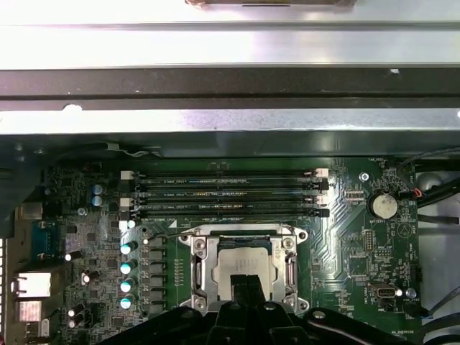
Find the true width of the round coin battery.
roughly 2.3 centimeters
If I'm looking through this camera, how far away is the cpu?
About 21.9 centimeters.
